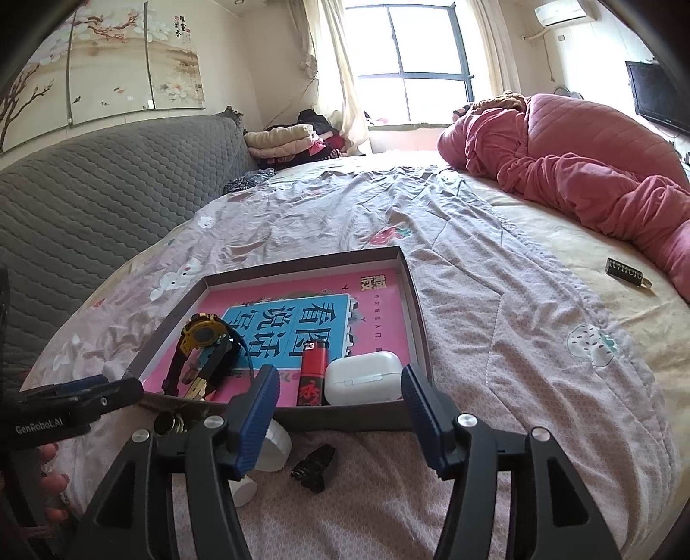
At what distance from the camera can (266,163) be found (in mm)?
1727

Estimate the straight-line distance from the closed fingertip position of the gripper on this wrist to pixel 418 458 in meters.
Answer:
0.085

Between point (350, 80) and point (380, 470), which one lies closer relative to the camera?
point (380, 470)

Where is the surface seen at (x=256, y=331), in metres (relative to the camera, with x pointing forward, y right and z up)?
(0.284, -0.096, -0.033)

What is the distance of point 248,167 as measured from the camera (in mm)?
1594

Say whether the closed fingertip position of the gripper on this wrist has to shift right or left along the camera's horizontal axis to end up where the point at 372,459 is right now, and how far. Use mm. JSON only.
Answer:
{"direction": "right", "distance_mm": 19}

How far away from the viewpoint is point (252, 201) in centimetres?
79.7

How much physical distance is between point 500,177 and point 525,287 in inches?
21.43

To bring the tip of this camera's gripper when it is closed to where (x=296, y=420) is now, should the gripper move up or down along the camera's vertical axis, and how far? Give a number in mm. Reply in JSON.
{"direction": "down", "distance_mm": 46}

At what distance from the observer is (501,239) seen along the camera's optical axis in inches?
14.99

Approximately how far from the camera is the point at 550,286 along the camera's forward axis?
251 millimetres

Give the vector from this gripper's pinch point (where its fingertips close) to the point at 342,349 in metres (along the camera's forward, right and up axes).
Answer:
(0.111, -0.001, -0.007)

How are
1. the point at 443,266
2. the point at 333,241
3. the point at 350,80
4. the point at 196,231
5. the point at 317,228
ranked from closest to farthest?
1. the point at 443,266
2. the point at 333,241
3. the point at 317,228
4. the point at 196,231
5. the point at 350,80

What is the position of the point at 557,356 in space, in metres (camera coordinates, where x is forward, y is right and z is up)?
(0.179, 0.197, -0.050)

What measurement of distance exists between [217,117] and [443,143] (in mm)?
1500

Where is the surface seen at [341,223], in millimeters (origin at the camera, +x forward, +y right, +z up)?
(522, -1, 159)

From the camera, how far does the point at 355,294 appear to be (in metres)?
0.311

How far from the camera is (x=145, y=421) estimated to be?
19.6cm

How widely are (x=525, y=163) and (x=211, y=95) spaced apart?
219.0cm

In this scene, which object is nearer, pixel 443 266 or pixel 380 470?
pixel 380 470

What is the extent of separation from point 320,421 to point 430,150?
295.2 centimetres

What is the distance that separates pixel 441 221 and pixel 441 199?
13.8 centimetres

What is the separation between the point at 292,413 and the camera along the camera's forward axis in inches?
6.43

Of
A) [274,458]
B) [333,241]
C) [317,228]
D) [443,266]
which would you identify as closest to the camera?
[274,458]

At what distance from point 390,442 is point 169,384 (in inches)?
8.10

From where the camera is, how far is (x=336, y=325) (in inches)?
10.61

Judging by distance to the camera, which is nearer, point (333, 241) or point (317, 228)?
point (333, 241)
